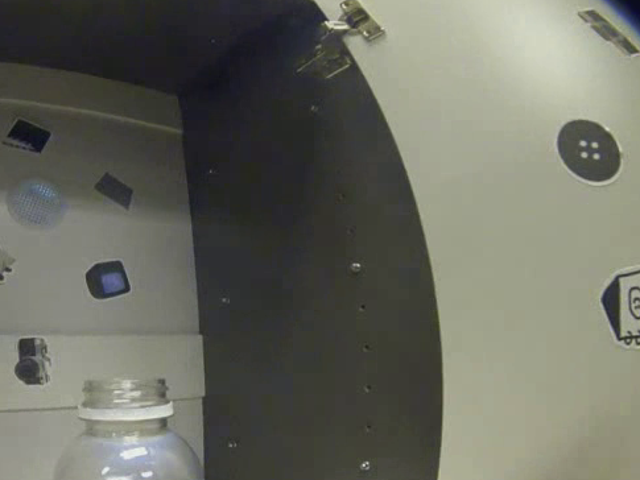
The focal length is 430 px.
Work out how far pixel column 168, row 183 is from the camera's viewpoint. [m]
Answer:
Approx. 0.463 metres
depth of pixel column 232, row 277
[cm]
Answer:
Approx. 40.1 centimetres
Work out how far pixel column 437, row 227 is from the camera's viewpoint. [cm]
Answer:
Approx. 26.8 centimetres
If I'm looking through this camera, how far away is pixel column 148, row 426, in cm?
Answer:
Approx. 13.3 centimetres
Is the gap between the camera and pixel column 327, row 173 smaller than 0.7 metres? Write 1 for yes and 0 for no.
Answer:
1
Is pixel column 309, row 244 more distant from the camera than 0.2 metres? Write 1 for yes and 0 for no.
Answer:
1
